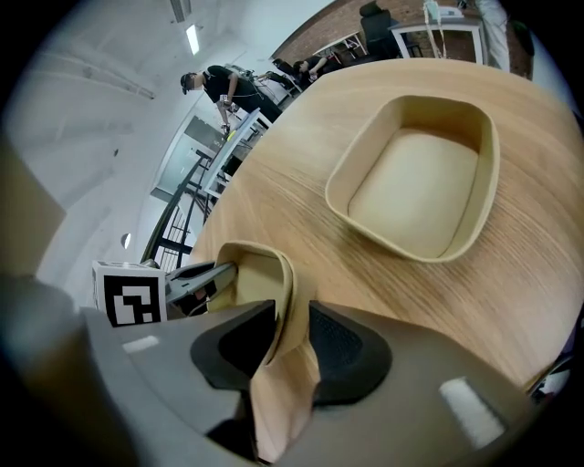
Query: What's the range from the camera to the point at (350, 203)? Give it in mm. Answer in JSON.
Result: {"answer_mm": 140}
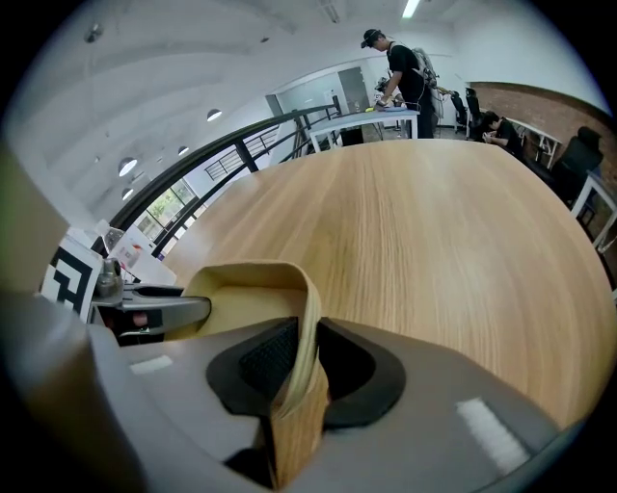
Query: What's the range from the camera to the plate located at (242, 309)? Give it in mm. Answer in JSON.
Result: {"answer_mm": 138}
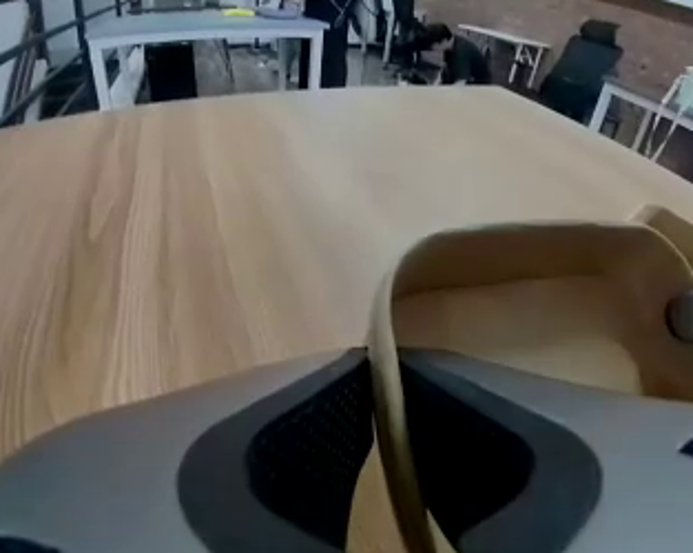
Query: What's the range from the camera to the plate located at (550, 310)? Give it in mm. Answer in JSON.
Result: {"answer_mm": 142}
